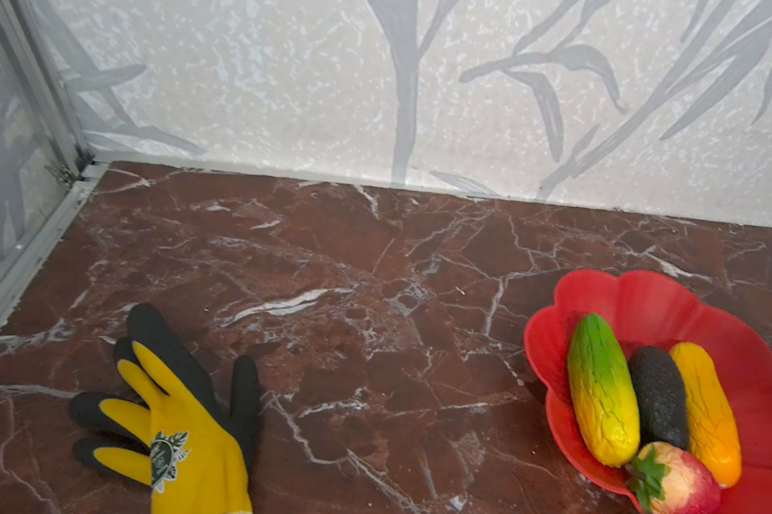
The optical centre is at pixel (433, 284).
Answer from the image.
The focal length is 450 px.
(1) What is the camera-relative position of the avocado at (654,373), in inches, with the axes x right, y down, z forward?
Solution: [7.5, 2.7, 15.1]
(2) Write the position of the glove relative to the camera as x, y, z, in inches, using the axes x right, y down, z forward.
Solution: [-6.8, 3.8, 11.5]
